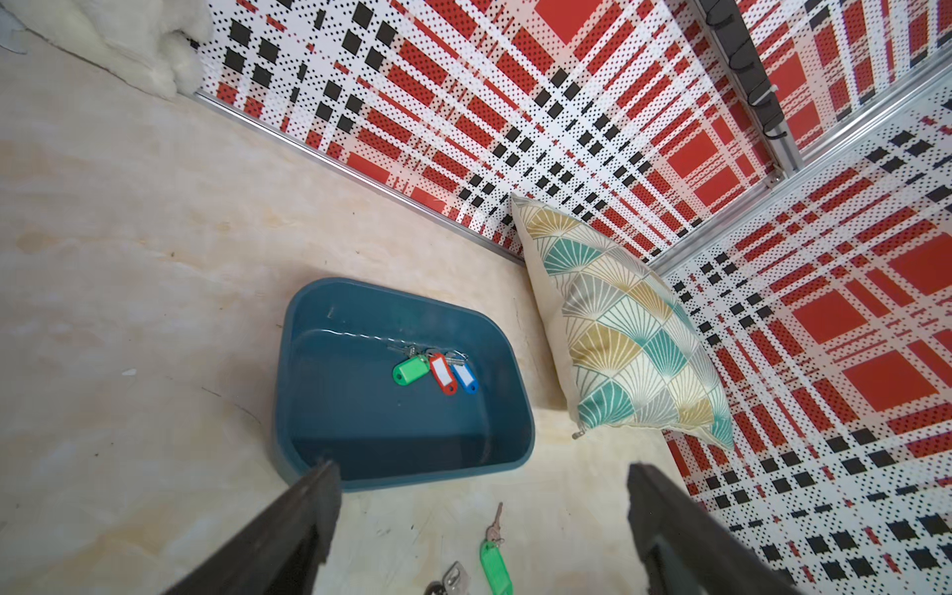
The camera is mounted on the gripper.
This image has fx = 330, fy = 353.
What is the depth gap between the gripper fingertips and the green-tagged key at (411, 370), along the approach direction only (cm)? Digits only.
23.2

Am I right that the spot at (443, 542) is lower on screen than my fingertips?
yes

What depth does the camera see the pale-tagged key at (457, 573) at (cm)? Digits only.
29.1

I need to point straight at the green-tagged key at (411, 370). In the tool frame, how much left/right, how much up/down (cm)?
7.6 to the left; 15.0 down

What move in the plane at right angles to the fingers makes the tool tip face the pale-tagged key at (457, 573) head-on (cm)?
2.0 to the left; 24.7 down

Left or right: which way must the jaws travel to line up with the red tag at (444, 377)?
left

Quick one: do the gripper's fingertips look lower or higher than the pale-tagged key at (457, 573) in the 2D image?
higher

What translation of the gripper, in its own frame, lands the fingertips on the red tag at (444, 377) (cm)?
4.3 to the left; 17.2 down; 24.8 forward

